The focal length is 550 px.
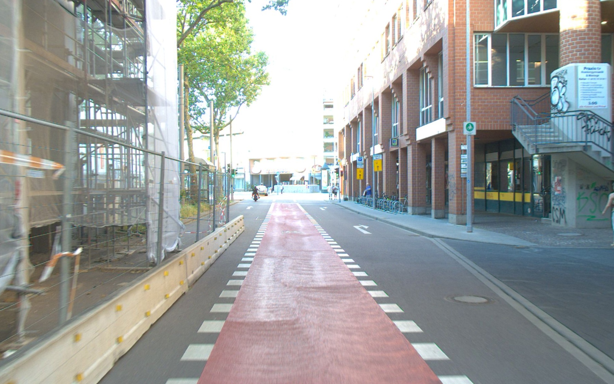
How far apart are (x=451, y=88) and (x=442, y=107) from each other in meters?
3.82

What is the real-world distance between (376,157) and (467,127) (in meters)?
18.7

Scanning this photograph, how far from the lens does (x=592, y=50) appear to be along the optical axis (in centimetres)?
1839

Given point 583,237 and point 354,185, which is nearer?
point 583,237

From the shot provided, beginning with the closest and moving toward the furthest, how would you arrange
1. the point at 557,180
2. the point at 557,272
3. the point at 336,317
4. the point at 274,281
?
1. the point at 336,317
2. the point at 274,281
3. the point at 557,272
4. the point at 557,180

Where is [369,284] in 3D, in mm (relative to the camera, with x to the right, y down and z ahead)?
(1035, 1455, 9118)

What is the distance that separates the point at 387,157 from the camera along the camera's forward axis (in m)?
37.0

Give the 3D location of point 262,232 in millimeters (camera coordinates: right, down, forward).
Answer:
(-1543, 1348, 19223)

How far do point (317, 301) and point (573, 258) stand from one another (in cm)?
735

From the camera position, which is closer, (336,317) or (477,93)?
(336,317)

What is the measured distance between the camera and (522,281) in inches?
363

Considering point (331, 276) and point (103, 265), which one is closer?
point (331, 276)

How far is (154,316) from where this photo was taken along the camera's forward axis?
578cm

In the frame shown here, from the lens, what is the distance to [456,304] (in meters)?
7.46

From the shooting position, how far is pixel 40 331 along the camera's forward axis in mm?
6096

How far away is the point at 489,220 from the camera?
22.6m

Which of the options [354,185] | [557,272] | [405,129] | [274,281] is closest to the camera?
[274,281]

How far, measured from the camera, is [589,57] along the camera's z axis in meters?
18.4

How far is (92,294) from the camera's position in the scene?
8142mm

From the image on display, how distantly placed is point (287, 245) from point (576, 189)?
10.2 metres

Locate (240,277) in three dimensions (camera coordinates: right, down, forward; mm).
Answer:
(-1176, 1443, 9783)

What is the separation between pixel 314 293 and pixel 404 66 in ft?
77.9

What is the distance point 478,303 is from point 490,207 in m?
23.4
